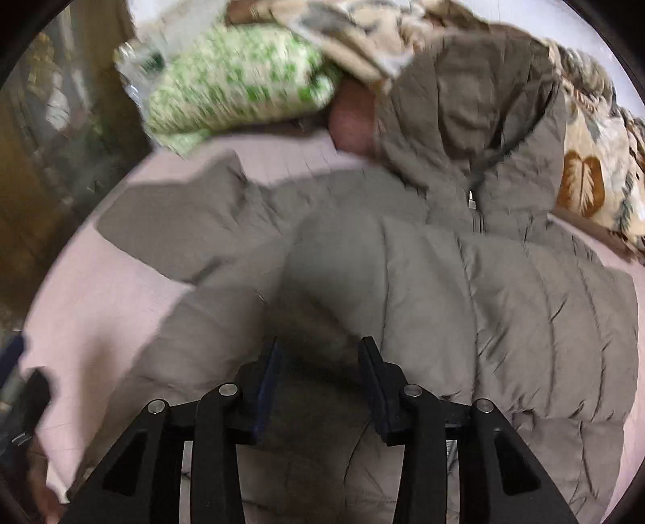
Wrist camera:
[request] Nearer to camera: the point at (360, 259), or the point at (442, 462)? Answer in a sentence.
[reply] In the comparison between the point at (360, 259) and the point at (442, 462), the closer to the camera is the point at (442, 462).
[request] Nearer to camera: the point at (168, 228), or the point at (293, 154)? Answer in a sentence.
[reply] In the comparison between the point at (168, 228) and the point at (293, 154), the closer to the camera is the point at (168, 228).
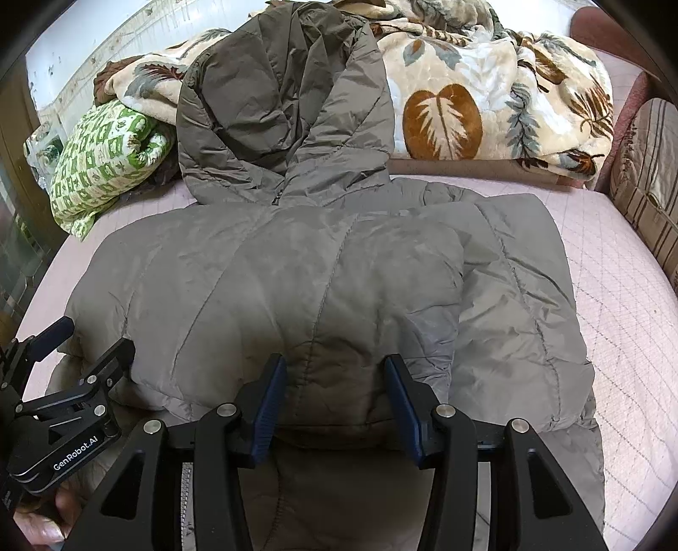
[request] Nearer to camera: the point at (156, 204), or the point at (427, 265)? Answer in a sentence.
[reply] In the comparison between the point at (156, 204) and the point at (427, 265), the closer to the camera is the point at (427, 265).
[request] Nearer to camera: the point at (193, 425), or the point at (425, 478)? Answer in a sentence.
[reply] In the comparison between the point at (193, 425) and the point at (425, 478), the closer to the camera is the point at (193, 425).
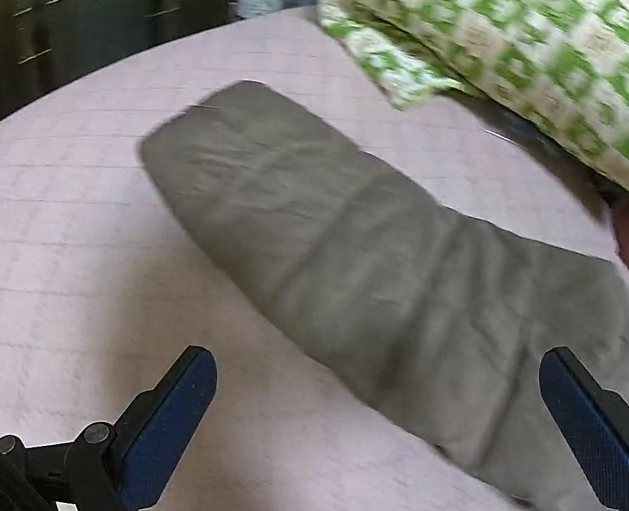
[request] Nearer to camera: the point at (526, 9), or the point at (97, 342)? Answer in a sentence.
[reply] In the comparison between the point at (526, 9) and the point at (97, 342), the closer to the camera is the point at (97, 342).
[request] Nearer to camera: the point at (595, 106), or the point at (84, 334)? Answer in a sentence.
[reply] In the comparison between the point at (595, 106) and the point at (84, 334), the closer to the camera is the point at (84, 334).
